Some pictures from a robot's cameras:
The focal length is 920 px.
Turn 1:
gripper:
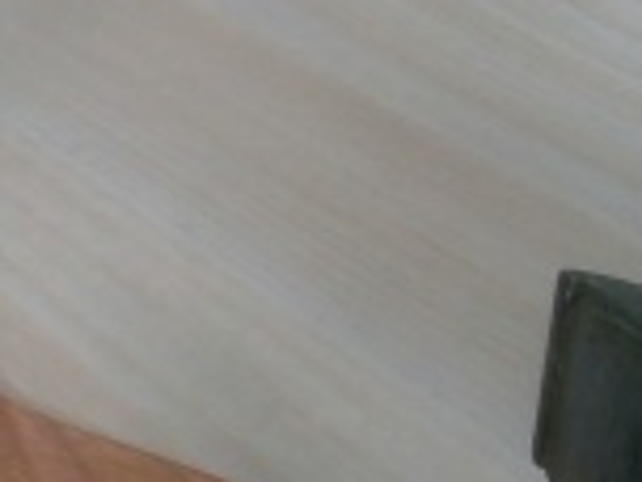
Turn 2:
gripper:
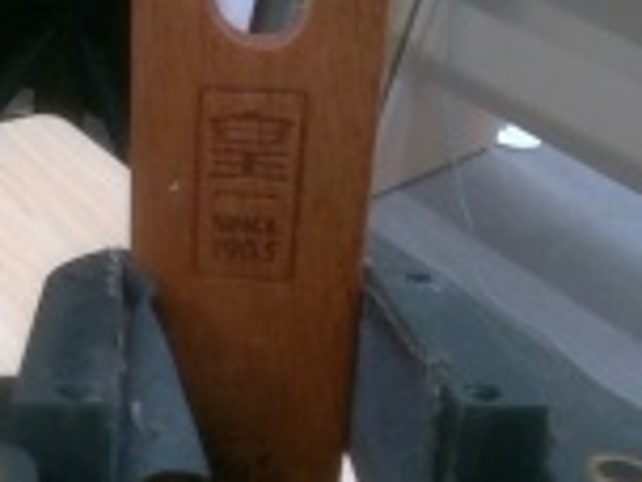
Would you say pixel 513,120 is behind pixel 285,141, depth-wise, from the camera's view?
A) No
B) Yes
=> B)
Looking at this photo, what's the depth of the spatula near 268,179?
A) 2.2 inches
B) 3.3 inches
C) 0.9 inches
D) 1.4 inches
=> B)
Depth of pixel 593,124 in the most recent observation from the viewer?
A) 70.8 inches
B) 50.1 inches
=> A)
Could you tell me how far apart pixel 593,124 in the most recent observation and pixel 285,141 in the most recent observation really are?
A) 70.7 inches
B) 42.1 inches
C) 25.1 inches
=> A)
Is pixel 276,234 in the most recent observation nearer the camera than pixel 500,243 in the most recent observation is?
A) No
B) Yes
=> B)
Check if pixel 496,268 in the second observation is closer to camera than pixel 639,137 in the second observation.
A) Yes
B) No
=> B)
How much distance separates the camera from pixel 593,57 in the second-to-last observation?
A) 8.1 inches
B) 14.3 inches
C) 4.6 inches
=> A)
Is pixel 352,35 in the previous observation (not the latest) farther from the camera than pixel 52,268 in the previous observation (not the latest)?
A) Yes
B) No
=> A)
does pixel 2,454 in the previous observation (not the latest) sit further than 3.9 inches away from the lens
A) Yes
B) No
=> A)
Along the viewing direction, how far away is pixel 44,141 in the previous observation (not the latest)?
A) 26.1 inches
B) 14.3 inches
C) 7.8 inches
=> C)
